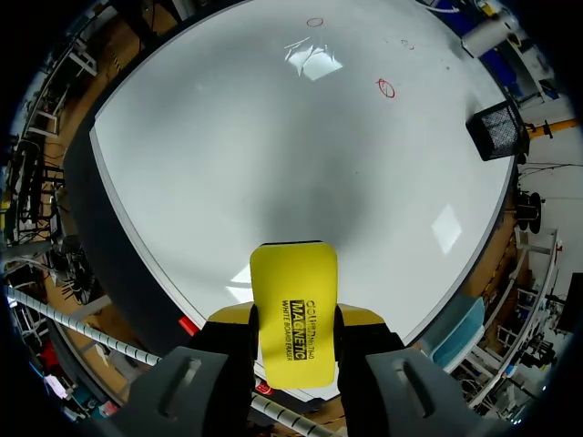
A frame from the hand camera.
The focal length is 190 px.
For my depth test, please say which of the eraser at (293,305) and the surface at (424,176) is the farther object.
That's the surface at (424,176).
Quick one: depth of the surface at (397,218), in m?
Roughly 0.181 m.
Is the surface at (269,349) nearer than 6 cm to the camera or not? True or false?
False.
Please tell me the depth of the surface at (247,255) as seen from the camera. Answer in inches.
It's roughly 6.8 in from the lens.
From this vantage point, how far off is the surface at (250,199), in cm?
About 17.1 cm from the camera.
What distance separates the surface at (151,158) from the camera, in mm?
161 mm.
